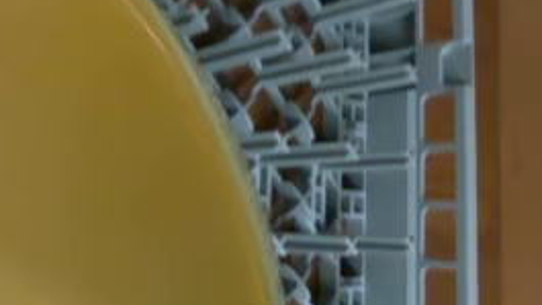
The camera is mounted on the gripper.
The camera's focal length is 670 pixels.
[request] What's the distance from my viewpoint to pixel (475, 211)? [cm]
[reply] 43.4
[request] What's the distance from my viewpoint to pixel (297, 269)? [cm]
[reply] 44.6
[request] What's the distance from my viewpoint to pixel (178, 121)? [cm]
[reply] 12.5
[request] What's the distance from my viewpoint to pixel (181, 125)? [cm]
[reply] 12.5
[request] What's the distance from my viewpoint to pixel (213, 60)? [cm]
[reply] 38.8
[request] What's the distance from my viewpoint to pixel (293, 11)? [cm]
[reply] 45.6
